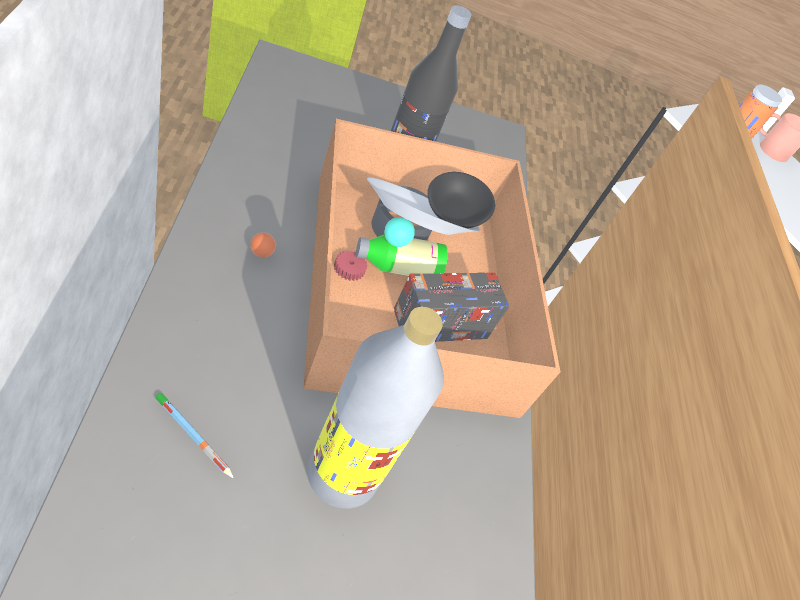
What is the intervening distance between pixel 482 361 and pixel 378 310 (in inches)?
8.19

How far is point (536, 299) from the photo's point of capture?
0.95 m

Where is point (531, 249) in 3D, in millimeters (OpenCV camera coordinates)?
(189, -72, 999)

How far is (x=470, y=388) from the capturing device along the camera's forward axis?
89.2 centimetres

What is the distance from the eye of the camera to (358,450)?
696mm

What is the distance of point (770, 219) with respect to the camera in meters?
1.04

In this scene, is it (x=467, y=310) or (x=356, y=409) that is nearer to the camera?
(x=356, y=409)

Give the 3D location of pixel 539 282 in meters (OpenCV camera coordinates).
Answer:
(0.191, -0.024, 0.955)

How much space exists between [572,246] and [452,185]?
1.26 metres

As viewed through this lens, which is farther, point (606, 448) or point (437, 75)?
point (606, 448)

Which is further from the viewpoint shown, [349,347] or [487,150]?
[487,150]

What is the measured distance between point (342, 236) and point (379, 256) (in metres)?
0.09

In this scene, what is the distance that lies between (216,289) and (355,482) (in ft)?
1.14

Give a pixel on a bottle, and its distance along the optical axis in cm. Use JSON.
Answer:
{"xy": [404, 256], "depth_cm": 100.7}

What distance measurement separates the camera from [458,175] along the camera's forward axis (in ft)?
3.48

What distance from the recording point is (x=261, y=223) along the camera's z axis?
3.397 ft

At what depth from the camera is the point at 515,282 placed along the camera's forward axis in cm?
103.6

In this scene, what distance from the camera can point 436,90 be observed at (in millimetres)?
1039
